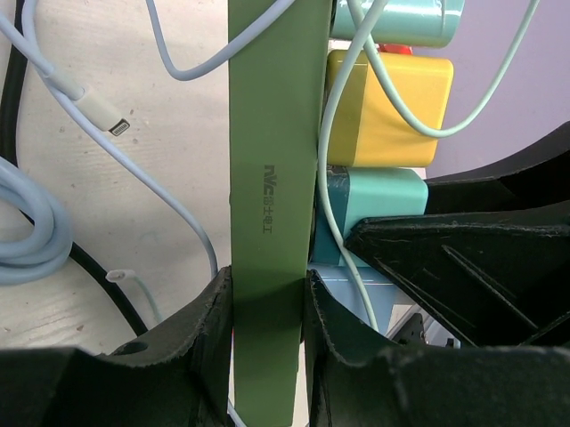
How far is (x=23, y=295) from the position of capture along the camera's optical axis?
17.3 centimetres

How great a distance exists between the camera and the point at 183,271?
0.801 ft

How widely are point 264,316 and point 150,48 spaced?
0.199 m

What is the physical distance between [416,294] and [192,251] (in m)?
0.165

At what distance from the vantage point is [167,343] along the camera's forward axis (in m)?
0.075

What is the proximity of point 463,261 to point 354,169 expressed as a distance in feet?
0.180

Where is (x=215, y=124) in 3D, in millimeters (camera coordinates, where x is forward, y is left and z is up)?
(272, 59, 73)

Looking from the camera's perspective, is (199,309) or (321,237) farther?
(321,237)

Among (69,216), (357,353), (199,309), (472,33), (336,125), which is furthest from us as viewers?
(472,33)

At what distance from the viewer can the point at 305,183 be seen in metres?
0.116

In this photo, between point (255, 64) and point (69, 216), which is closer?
point (255, 64)

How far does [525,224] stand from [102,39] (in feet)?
0.794

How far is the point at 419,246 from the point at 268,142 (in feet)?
0.227

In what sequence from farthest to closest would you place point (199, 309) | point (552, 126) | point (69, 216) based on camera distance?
point (552, 126) → point (69, 216) → point (199, 309)

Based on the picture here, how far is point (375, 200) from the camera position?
0.132m

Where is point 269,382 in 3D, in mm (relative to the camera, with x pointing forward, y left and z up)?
(149, 9, -72)

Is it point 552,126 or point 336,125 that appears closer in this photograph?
point 336,125

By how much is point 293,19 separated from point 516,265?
116 millimetres

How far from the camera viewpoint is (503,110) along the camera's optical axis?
607 millimetres

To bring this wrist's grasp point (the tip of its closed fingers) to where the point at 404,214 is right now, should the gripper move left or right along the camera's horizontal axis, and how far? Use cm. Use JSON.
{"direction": "right", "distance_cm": 5.2}

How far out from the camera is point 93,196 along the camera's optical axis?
0.658 feet

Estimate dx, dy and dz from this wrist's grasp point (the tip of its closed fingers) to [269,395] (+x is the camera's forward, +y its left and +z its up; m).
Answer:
(0.004, 0.001, -0.055)

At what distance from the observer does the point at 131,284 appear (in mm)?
216

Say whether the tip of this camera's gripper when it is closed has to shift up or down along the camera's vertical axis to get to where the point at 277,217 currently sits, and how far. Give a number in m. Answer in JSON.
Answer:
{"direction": "up", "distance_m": 0.024}

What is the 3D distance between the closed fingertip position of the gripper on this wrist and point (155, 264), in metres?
0.114

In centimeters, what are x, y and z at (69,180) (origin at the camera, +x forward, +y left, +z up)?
(19.1, 12.3, 2.0)

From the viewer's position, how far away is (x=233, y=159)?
112 mm
